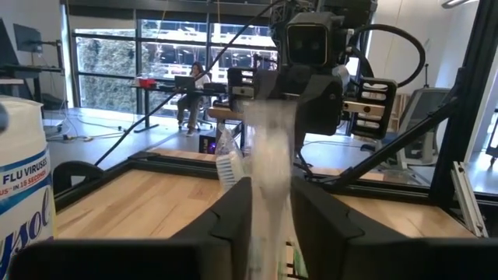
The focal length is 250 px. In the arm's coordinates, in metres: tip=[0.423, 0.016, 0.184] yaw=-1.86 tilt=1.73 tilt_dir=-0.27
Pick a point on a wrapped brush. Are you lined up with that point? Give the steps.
Wrapped brush: pixel (268, 155)
Where the gripper would land if it went straight down: (273, 186)
Gap right in the picture ~ -0.004 m
Gap up in the picture ~ 0.003 m
Picture right, in the arm's axes = (cos(yaw), sin(yaw)) = (cos(-1.86), sin(-1.86)) = (-0.285, -0.958)
Picture up, in the arm's axes = (-sin(yaw), cos(yaw)) = (0.958, -0.285)
Move = gap right * picture right + gap up * picture up = -0.004 * (-0.285, -0.958) + 0.003 * (0.958, -0.285) = (0.004, 0.003) m
Target = tip + move = (0.423, 0.016) + (0.004, 0.003) = (0.427, 0.019) m
Length of the move = sqrt(0.004**2 + 0.003**2) = 0.005 m
Lined up (within 0.02 m)? 0.005 < 0.02, so yes
